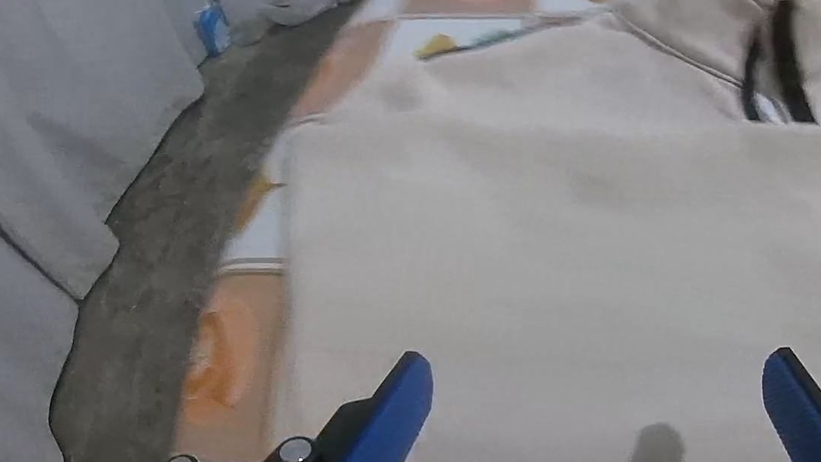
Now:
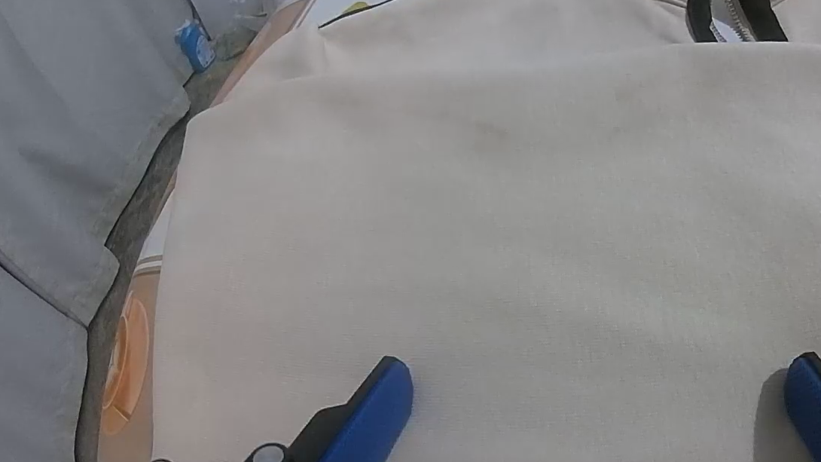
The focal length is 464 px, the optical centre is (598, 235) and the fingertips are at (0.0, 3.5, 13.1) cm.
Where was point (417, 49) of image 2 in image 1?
[518, 96]
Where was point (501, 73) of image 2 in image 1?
[601, 134]
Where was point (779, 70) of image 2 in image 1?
[810, 149]
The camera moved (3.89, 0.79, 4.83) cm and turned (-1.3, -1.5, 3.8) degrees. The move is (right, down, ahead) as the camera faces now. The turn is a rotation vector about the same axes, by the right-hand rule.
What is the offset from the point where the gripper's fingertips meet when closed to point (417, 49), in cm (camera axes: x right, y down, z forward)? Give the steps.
Same point in image 1: (518, 96)
Lens distortion: too large to triangulate
Estimated depth ≈ 18.5 cm
Right of the camera ≈ -8.1 cm
Down from the camera ≈ -8.3 cm
Offset = (right, down, depth) - fingertips = (-8.1, -8.3, 18.5) - (0.0, 3.5, 13.1) = (-8.1, -11.8, 5.4) cm
If I closed now, would that point be between the fingertips? no
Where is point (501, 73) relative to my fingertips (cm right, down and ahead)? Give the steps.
Same point in image 1: (601, 134)
Lens distortion: small
Corrected for the turn = (601, 134) rotated by (1.3, 1.5, -3.8) degrees = (606, 123)
Shift in x = 606 - 501 = 105 px
Pixels from centre = 606 - 598 = 8 px
Depth = (focal length × move right - pixels from centre × move ahead) / shift = (464 × 3.89 - 8 × 4.83) / 105 = (1804.96 - 38.64) / 105 = 1766.32 / 105 = 16.8 cm
Right of the camera ≈ -3.7 cm
Down from the camera ≈ -6.2 cm
Offset = (right, down, depth) - fingertips = (-3.7, -6.2, 16.8) - (0.0, 3.5, 13.1) = (-3.7, -9.7, 3.7) cm
If I closed now, would that point be between the fingertips? no
